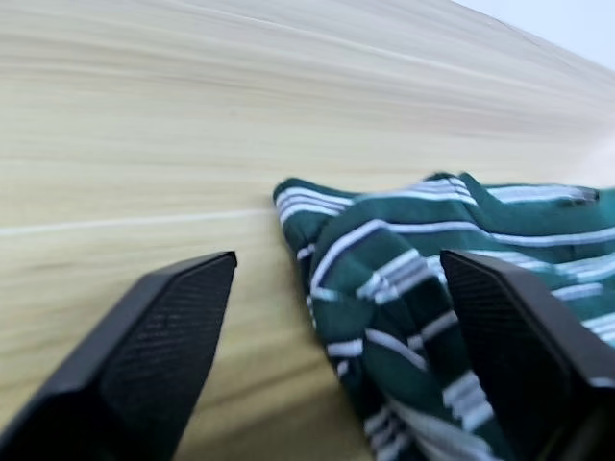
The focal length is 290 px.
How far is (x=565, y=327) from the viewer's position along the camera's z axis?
0.182ft

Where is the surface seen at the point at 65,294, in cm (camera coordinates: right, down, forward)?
(-7.9, 1.5, 9.2)

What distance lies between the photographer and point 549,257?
0.153 metres

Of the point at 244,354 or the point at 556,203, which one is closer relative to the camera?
the point at 244,354

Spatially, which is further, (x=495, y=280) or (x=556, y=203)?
(x=556, y=203)

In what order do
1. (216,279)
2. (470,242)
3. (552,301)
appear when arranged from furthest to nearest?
(470,242) → (216,279) → (552,301)

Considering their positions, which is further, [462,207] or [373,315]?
[462,207]

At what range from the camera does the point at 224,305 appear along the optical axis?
8.9cm

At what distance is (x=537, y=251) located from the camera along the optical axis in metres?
0.153

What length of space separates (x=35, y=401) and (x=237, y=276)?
0.072 meters

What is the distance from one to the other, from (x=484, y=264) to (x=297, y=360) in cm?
6.6

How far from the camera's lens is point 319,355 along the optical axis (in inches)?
3.81

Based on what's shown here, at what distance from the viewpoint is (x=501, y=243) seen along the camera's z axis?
14.7 cm

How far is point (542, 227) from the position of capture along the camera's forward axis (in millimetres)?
164

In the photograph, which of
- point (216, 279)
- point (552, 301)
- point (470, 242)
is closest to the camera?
point (552, 301)

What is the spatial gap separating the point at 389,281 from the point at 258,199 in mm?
72

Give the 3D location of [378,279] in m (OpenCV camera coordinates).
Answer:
(0.023, 0.012, 0.103)

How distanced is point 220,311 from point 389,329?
0.055 meters

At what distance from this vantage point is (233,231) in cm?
12.3

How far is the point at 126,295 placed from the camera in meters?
0.063

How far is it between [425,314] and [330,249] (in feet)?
0.133

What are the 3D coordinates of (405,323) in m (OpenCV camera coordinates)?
(0.032, 0.026, 0.100)
